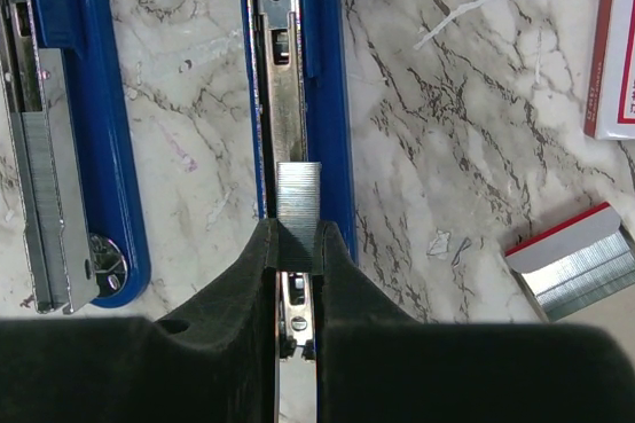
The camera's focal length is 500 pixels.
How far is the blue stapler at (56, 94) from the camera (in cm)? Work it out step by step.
Actual size ~ 3.9 cm
Opposite edges: (6, 104), (121, 83)
Apparent size = sqrt((121 - 6)**2 + (104 - 83)**2) = 117 px
Distance from the camera = focal length * actual size / apparent size = 500 * 3.9 / 117 = 16.7 cm
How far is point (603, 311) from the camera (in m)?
0.179
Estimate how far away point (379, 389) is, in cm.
3.1
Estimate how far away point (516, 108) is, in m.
0.170
